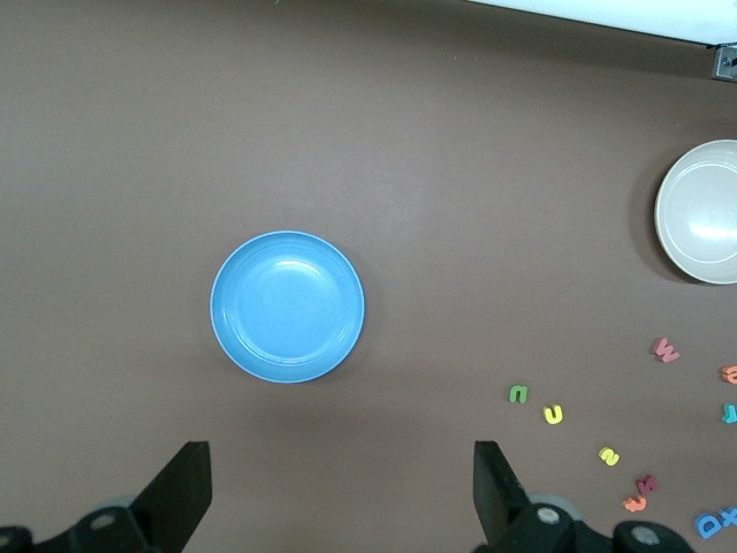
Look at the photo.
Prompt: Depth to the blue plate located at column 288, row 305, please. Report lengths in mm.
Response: 596 mm

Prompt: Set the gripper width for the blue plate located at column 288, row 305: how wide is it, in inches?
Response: 7.9 in

